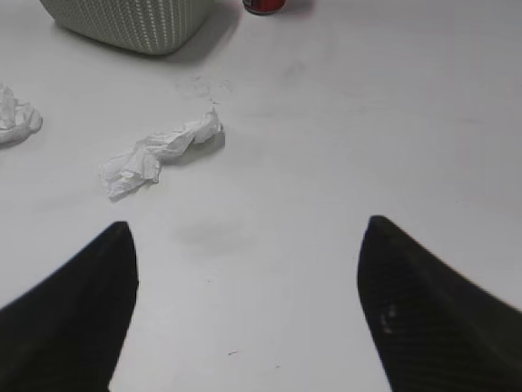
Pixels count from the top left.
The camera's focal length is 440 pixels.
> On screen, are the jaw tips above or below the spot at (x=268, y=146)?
below
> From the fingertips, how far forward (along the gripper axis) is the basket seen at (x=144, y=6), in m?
roughly 0.368 metres
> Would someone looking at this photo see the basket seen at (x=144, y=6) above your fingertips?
yes
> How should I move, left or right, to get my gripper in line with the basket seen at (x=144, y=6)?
left
